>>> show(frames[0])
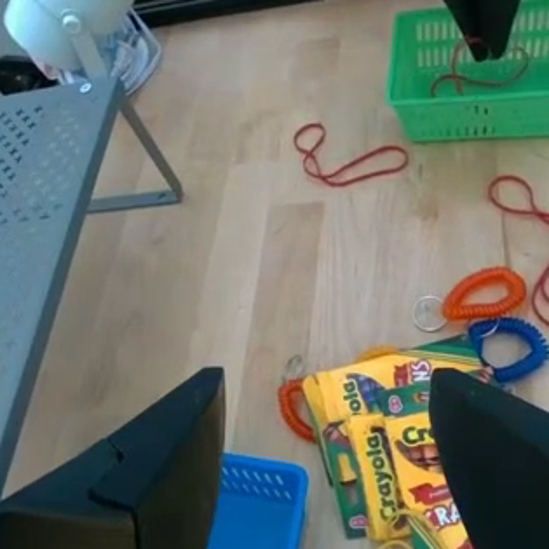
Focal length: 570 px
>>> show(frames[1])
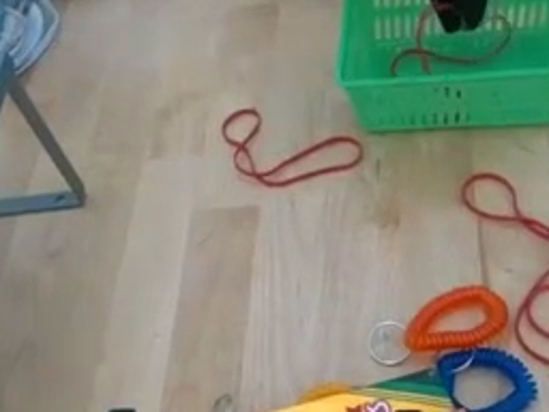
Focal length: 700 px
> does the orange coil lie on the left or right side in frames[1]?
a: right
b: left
a
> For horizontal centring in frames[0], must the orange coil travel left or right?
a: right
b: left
b
